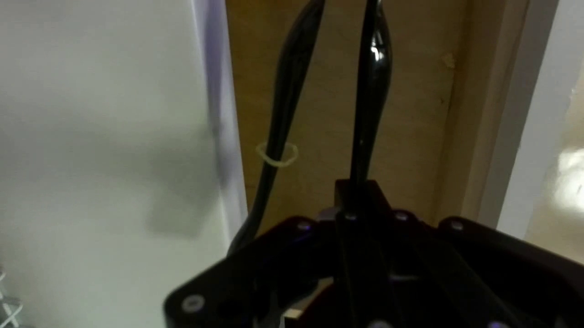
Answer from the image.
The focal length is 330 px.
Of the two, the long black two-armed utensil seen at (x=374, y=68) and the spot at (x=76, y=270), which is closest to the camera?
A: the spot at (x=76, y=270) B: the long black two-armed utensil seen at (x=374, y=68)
B
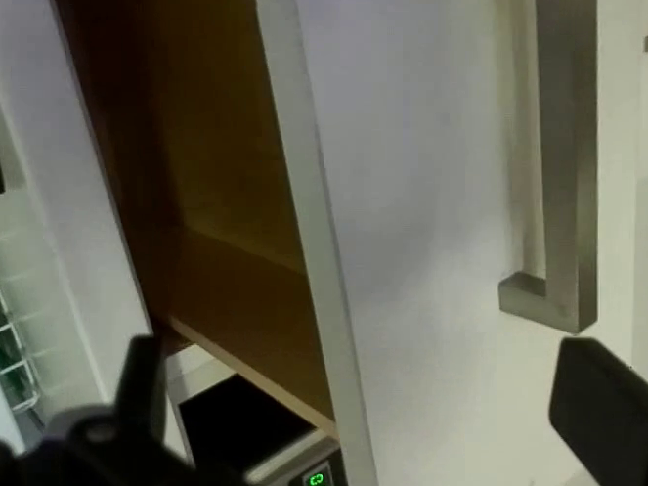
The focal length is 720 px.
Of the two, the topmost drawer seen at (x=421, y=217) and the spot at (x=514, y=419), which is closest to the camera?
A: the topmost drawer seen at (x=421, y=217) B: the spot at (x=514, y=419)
A
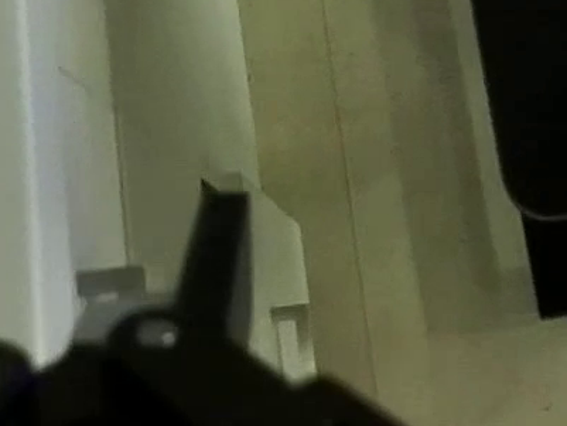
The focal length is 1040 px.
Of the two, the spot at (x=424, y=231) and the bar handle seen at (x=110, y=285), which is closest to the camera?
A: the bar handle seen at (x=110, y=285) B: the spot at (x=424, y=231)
A
